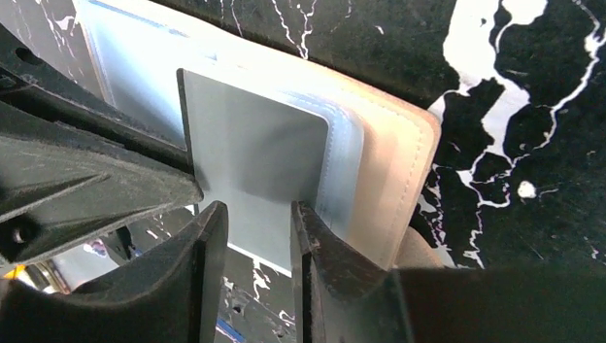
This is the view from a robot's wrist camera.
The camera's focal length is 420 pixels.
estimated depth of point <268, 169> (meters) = 0.145
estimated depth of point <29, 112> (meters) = 0.146
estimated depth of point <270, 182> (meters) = 0.148
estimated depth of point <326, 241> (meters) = 0.104
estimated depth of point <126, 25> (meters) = 0.151
